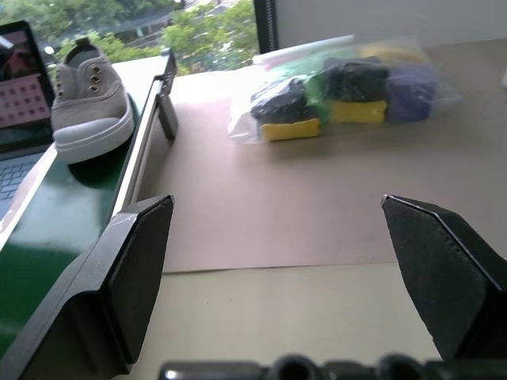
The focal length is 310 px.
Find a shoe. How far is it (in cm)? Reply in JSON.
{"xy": [92, 119], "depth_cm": 30.0}
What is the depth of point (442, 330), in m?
0.073
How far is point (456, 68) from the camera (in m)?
0.425
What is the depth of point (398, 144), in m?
0.351
